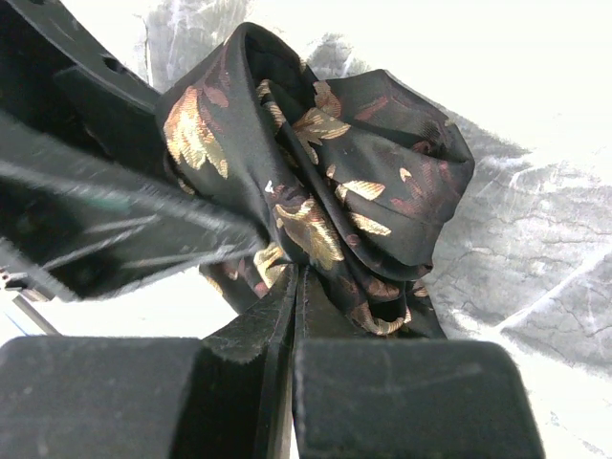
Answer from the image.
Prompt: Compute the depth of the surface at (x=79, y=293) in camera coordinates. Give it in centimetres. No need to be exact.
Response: I'd estimate 14 cm.

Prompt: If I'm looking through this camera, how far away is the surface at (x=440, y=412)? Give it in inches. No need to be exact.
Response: Maybe 1 in.

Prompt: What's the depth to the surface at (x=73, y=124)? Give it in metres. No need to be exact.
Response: It's 0.15 m away.

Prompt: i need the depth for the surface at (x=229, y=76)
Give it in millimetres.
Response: Maybe 108 mm.

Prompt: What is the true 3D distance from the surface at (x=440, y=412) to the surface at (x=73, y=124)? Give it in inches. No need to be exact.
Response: 7 in

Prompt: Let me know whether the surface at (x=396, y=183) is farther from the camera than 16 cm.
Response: No

